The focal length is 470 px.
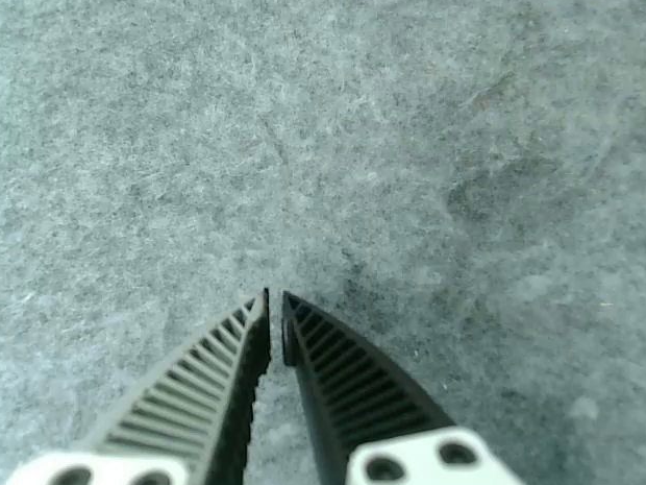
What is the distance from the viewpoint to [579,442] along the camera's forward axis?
0.496ft

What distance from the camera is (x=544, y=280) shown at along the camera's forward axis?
161mm

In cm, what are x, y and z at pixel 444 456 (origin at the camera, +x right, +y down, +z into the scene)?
(2.0, 3.5, 7.7)

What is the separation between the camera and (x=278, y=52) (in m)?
0.183

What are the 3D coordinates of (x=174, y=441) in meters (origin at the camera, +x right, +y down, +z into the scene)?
(-0.026, 0.035, 0.083)

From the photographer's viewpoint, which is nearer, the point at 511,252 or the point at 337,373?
the point at 337,373

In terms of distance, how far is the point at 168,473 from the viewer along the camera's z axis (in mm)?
72

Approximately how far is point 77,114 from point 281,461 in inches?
6.01

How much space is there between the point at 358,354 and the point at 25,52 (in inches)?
7.46

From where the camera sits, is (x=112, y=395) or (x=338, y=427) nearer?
(x=338, y=427)

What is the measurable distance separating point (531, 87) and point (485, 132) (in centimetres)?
2.5

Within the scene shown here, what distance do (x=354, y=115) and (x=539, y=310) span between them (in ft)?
0.311

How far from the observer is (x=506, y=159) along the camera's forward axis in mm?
169

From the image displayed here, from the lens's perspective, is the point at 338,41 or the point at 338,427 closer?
the point at 338,427

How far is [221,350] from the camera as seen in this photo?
10.7cm

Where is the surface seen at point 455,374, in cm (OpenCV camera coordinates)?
(4.5, 4.5, 15.8)

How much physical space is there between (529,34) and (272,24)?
98mm

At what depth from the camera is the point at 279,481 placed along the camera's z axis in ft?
0.513

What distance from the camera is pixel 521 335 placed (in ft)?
0.521

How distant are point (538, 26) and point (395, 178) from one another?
8.0 centimetres

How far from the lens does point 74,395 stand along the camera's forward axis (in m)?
0.170
